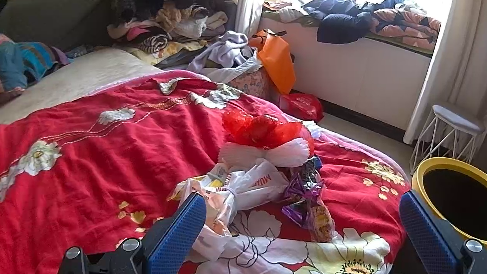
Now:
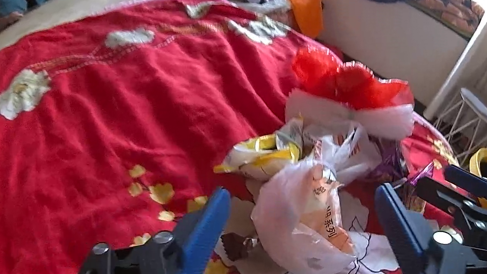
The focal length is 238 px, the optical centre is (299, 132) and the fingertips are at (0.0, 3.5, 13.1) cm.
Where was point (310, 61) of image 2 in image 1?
[229, 121]
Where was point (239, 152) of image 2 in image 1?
[179, 187]
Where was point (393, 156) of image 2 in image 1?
[297, 180]
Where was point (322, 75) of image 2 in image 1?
[238, 129]
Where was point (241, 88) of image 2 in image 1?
[192, 147]
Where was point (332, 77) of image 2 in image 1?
[246, 129]
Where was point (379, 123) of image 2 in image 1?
[280, 156]
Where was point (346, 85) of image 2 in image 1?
[257, 133]
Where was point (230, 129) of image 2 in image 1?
[178, 175]
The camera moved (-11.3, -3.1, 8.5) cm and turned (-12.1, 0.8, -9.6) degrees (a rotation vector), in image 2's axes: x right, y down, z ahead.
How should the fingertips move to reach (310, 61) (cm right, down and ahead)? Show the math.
Match in image 1: (229, 121)
Lens distortion: small
Without the rotation = (229, 121) rotated by (12.1, -0.8, 9.6) degrees = (230, 57)
Shift in x = 230 - 310 = -80 px
Pixels from centre = 230 - 299 = -69 px
Depth = (focal length * move right - pixels from centre * move ahead) / shift = (238 * (-11.3) - (-69) * 8.5) / (-80) = (-2689.4 - (-586.5)) / (-80) = -2102.9 / (-80) = 26.3 cm
Right of the camera ≈ 1.2 cm
Down from the camera ≈ -8.0 cm
From the fingertips = (right, down, depth) - fingertips = (1.2, -8.0, 26.3) - (0.0, 3.5, 13.1) = (1.2, -11.5, 13.2) cm
Between the fingers? no
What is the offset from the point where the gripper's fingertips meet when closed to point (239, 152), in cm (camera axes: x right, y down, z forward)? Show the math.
Match in image 1: (179, 187)
Lens distortion: too large to triangulate
Estimated depth ≈ 18.9 cm
Right of the camera ≈ -4.9 cm
Down from the camera ≈ 1.7 cm
From the fingertips = (right, down, depth) - fingertips = (-4.9, 1.7, 18.9) - (0.0, 3.5, 13.1) = (-4.9, -1.8, 5.8) cm
Between the fingers? no
